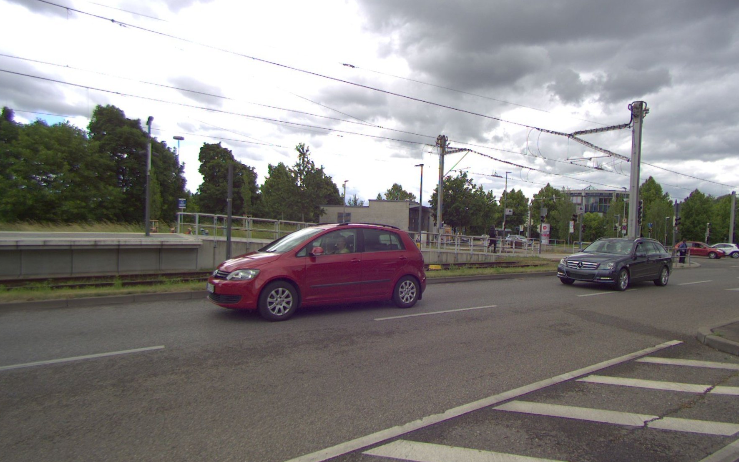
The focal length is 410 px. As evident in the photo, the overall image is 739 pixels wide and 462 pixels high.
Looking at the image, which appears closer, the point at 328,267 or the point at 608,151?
the point at 328,267

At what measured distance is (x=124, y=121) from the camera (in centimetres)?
3576

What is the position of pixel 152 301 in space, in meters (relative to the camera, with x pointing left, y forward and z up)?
(4.06, 7.74, -1.26)

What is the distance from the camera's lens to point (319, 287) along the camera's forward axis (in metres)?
6.92

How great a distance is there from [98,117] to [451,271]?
35.3 m

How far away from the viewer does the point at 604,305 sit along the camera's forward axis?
8.49 m

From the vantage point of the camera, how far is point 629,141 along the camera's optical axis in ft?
67.8

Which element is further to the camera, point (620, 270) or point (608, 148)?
point (608, 148)

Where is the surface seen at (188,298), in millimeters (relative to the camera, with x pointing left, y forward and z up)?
(3555, 8143, -1278)

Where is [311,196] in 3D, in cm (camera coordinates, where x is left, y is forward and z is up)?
(485, 3456, 276)

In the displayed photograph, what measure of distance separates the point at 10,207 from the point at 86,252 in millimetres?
23252

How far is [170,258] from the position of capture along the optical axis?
14.4 metres

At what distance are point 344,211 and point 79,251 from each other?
26.1 m

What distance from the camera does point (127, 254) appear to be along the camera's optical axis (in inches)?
540

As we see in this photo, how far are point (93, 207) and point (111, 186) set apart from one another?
5.24 metres

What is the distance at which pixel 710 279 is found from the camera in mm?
14032

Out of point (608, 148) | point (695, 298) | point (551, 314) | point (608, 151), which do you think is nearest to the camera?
point (551, 314)

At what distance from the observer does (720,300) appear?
950cm

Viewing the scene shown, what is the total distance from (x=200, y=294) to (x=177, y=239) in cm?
622

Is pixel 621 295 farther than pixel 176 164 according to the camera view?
No

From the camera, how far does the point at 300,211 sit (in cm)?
4356

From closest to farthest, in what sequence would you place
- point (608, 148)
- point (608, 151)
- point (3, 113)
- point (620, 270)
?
1. point (620, 270)
2. point (608, 151)
3. point (608, 148)
4. point (3, 113)

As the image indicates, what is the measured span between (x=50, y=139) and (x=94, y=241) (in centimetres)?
2250
